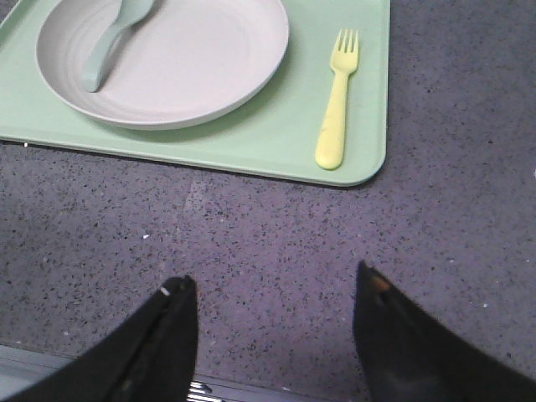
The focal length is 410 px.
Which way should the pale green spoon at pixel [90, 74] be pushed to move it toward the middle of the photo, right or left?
right
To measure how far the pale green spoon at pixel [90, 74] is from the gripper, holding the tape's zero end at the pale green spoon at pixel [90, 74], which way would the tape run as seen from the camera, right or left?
right
